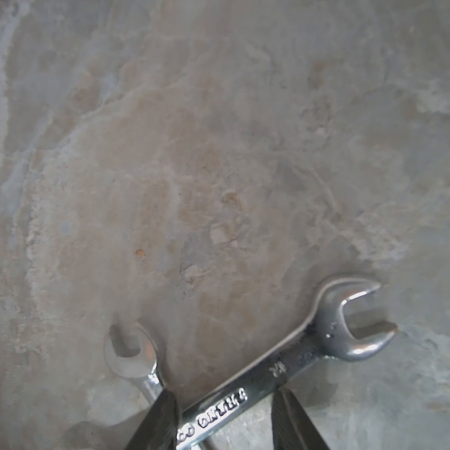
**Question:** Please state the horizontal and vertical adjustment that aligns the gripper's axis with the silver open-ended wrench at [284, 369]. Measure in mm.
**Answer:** Right: 19 millimeters and up: 11 millimeters

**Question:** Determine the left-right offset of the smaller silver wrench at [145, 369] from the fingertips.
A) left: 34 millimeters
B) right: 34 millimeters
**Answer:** A

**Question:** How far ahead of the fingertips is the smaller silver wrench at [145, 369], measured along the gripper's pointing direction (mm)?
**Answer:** 11 millimeters

